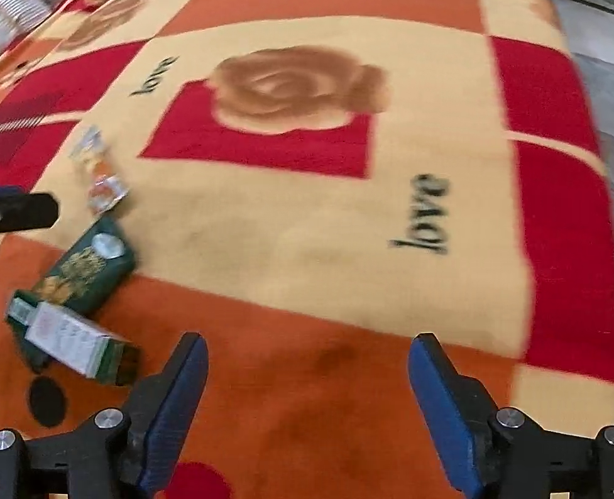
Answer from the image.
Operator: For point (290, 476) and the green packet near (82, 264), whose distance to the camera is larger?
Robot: The green packet near (82, 264).
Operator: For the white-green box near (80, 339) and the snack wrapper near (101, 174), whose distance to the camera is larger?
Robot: The snack wrapper.
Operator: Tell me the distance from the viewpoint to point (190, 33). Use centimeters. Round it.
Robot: 33 cm.
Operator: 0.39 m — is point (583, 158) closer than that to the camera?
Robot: Yep.
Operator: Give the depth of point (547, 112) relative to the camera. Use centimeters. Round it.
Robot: 20 cm.
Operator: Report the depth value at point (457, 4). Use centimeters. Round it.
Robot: 29 cm.
